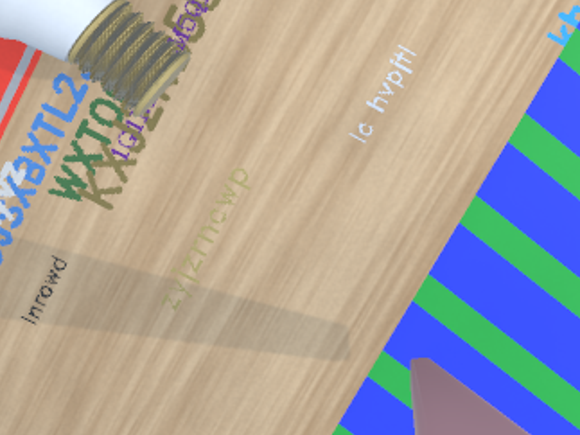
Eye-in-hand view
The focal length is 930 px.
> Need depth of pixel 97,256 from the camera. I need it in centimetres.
17.1 centimetres or so.
